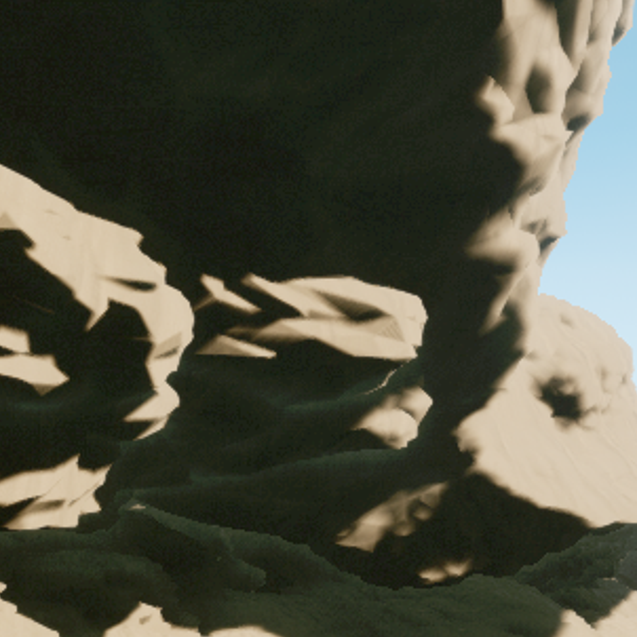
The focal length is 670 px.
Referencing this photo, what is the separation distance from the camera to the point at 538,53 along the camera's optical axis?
21.6 meters

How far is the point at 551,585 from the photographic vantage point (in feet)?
132

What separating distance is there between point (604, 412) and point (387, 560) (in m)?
12.7

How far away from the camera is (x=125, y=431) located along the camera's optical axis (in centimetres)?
1544

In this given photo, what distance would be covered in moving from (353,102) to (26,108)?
887cm

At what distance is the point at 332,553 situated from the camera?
24.0 m

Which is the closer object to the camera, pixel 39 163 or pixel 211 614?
pixel 39 163

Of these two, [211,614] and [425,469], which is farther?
[425,469]

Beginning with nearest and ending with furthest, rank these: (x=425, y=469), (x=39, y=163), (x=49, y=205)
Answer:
(x=49, y=205) → (x=39, y=163) → (x=425, y=469)

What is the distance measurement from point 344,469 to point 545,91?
15.3 meters

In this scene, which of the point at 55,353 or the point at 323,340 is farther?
the point at 323,340

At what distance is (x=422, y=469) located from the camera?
2568 cm

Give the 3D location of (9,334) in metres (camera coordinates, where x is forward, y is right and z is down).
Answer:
(11.67, -5.21, 0.23)

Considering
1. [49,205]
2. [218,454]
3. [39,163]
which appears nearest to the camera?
[49,205]

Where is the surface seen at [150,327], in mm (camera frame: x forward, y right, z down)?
(13392, -3257, 147)

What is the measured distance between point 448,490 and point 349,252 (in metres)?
9.07

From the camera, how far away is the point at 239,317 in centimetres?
1759

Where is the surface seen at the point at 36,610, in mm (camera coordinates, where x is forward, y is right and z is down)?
(16390, -6494, 6720)

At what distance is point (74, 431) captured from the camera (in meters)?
14.9

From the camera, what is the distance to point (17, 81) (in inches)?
586

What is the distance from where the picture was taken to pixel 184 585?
23.9 metres

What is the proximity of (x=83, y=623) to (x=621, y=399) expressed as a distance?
77.7ft

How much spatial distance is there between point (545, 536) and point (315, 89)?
1592 centimetres
